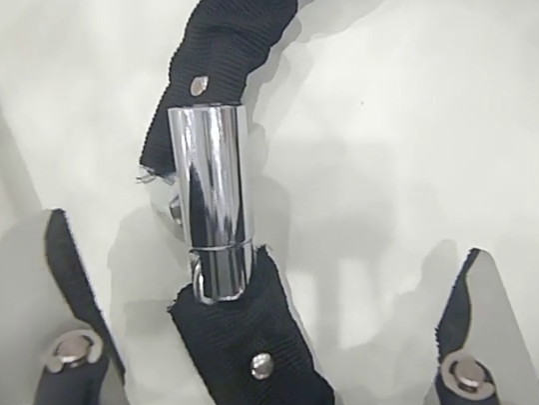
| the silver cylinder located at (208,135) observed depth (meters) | 0.11 |
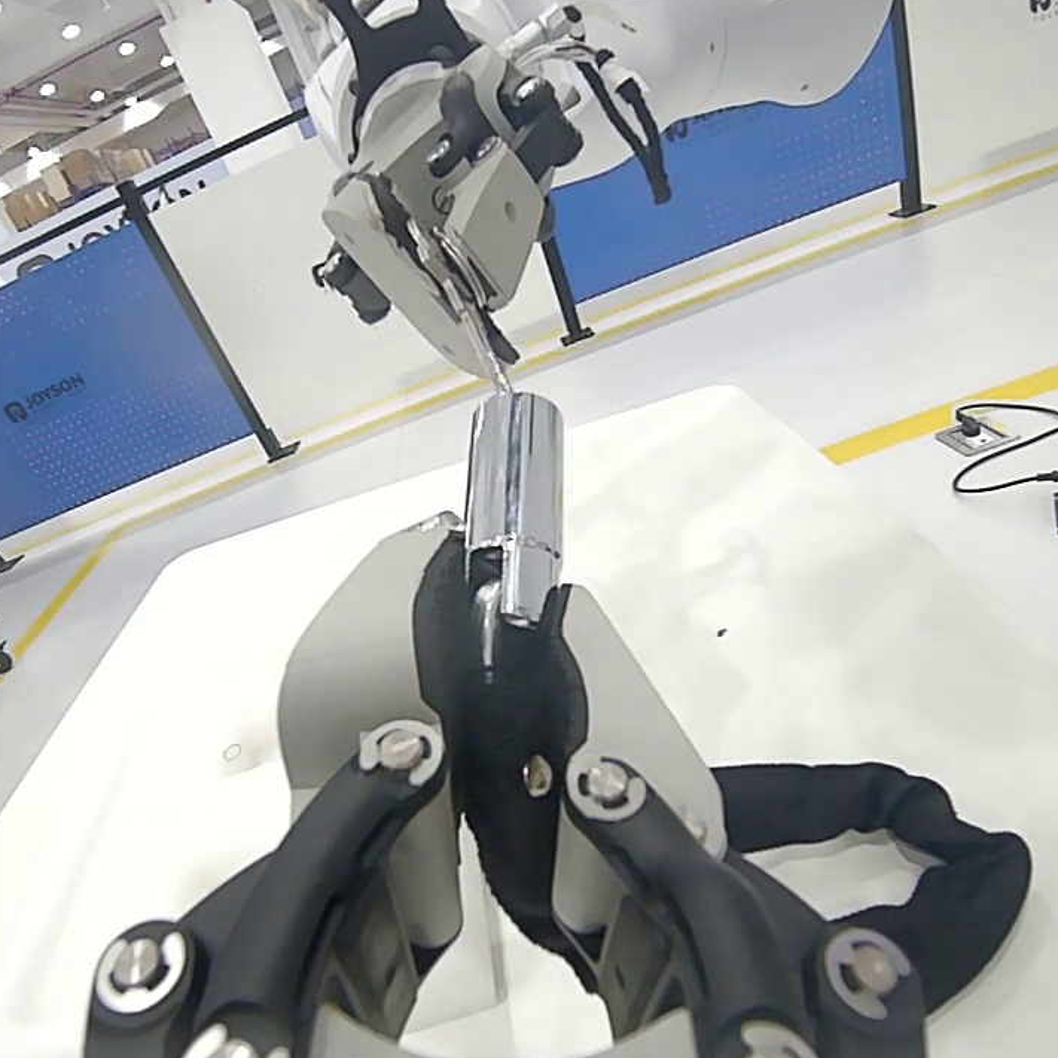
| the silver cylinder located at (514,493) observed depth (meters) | 0.13 |
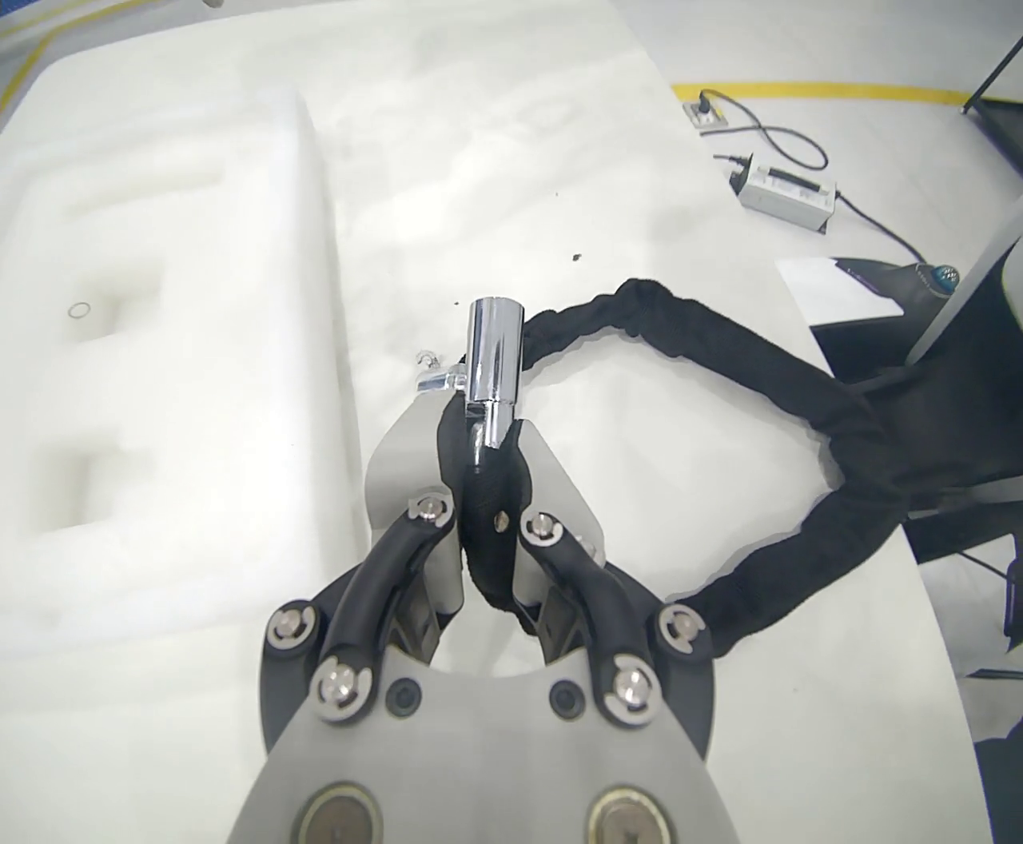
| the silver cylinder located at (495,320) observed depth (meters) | 0.13 |
